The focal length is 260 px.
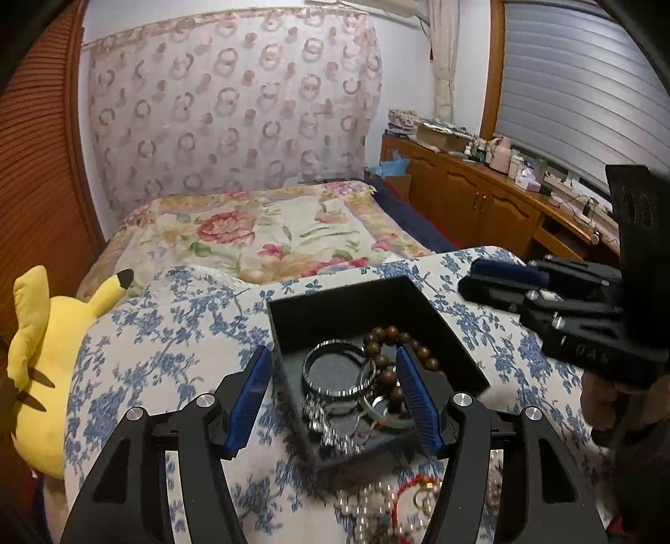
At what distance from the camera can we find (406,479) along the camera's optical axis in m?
0.14

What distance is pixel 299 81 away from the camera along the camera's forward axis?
1446 mm

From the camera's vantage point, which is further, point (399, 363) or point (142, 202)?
point (142, 202)

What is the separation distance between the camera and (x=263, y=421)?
0.572ft

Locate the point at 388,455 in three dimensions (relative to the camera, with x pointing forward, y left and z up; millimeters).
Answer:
(158, -40, -127)

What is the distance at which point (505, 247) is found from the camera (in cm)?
118.1

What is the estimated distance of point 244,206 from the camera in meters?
1.11

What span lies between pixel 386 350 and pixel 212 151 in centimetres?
192.8

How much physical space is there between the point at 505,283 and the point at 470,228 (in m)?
1.49

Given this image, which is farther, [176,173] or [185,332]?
[176,173]

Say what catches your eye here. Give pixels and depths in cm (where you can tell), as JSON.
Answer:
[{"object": "blue-flowered cloth", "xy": [176, 334], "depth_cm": 22.6}, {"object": "black box", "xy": [335, 301], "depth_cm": 21.4}, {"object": "gold ring", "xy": [425, 497]}, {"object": "yellow plush toy", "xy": [45, 377]}, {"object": "silver chain", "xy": [335, 434]}, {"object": "silver bangle", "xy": [331, 372]}]

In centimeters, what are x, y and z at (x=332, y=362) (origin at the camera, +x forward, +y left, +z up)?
(22.0, 0.2, -6.8)

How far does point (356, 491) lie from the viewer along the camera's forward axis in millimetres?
136

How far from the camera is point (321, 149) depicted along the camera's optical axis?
6.082ft

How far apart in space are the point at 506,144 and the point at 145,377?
6.137 feet

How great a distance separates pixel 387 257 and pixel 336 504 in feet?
2.44

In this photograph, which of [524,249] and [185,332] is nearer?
[185,332]

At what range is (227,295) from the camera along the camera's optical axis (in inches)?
10.74
